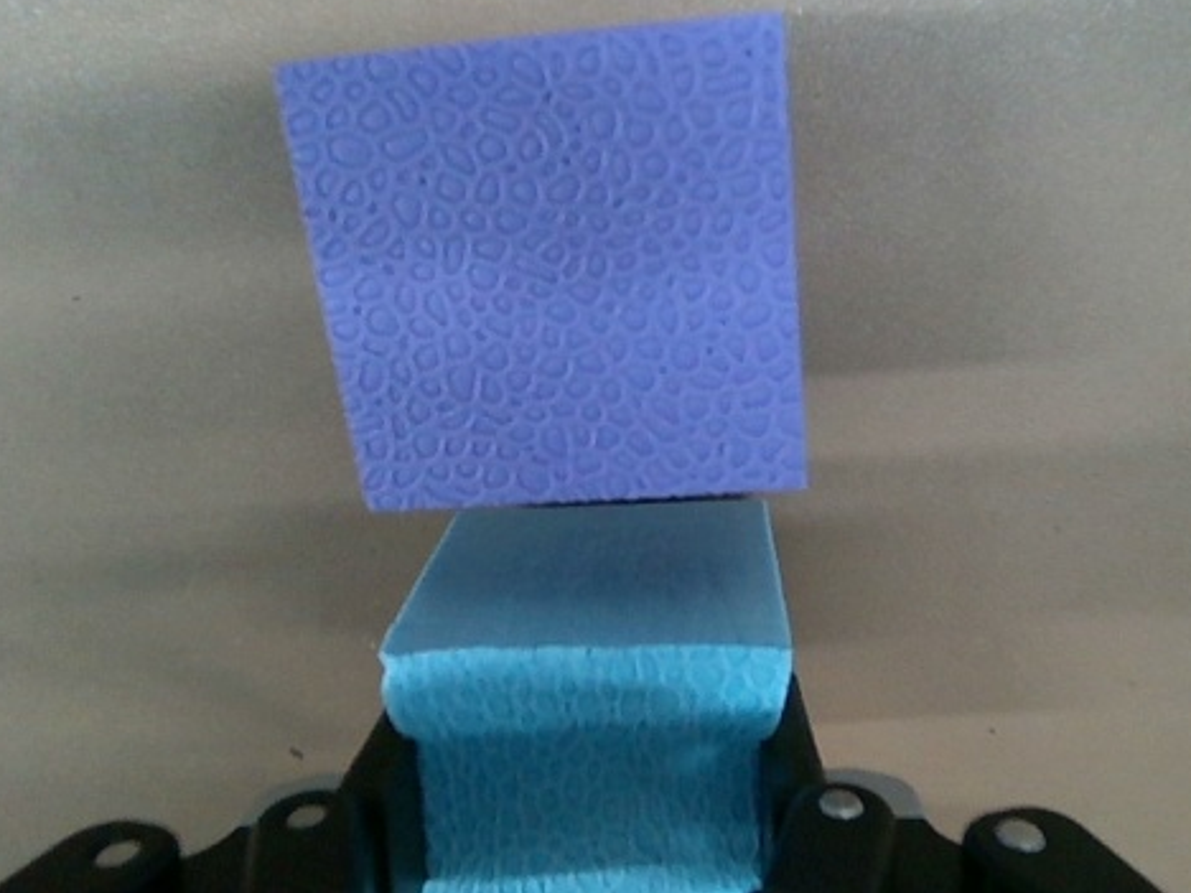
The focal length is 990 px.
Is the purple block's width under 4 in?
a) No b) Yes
b)

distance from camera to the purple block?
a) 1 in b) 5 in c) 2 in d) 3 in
b)

